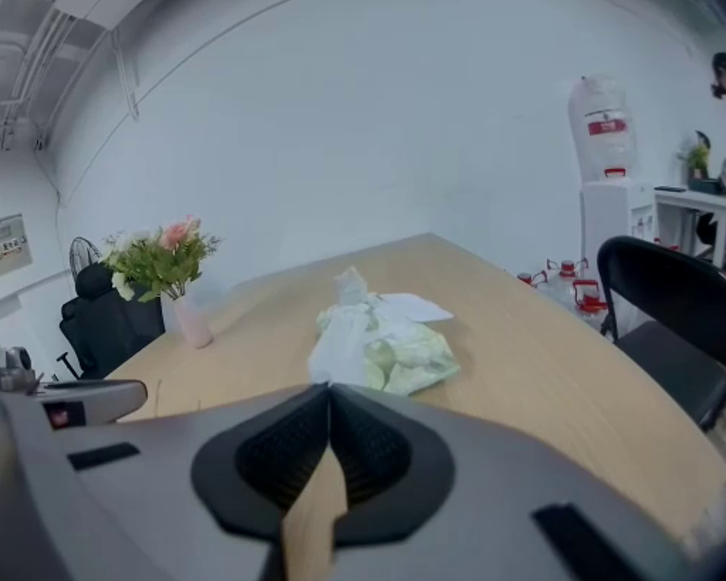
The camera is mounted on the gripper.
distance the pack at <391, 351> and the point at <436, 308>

Somewhere around 10.2 cm.

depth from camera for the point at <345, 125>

Somewhere near 73.5 cm.

